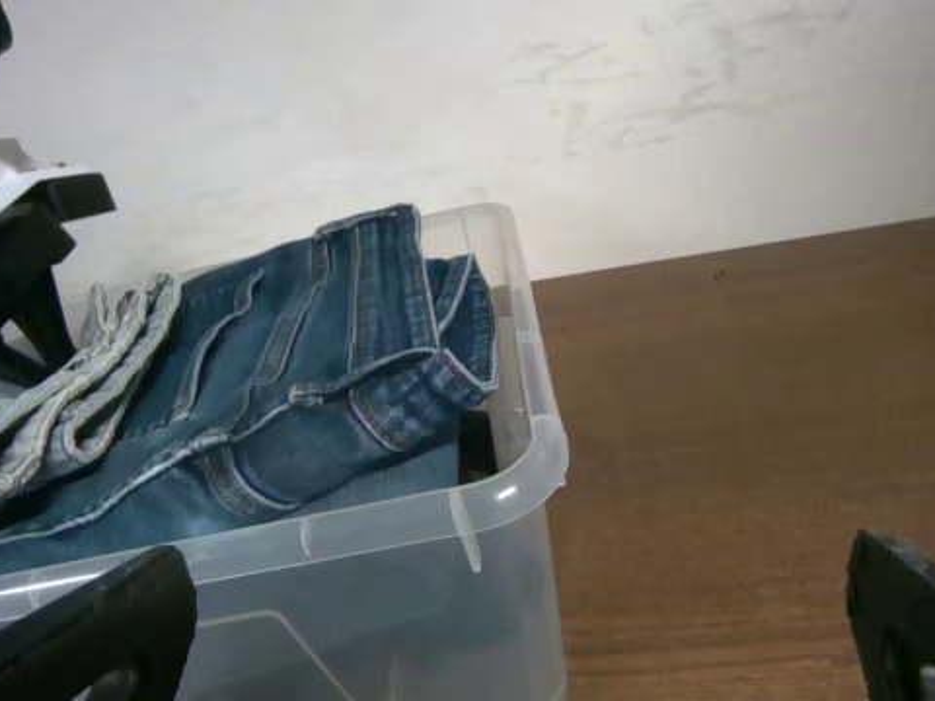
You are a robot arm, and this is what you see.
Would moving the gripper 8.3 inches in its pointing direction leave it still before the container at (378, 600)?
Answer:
No.
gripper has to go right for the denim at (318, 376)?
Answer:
No.
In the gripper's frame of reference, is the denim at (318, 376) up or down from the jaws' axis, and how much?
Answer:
Down: 1.9 inches.
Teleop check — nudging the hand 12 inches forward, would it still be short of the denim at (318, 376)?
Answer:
No.
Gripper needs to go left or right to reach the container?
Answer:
left
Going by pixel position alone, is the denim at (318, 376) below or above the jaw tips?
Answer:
Above.
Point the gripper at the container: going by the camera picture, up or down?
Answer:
down
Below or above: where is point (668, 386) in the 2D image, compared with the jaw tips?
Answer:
Above.
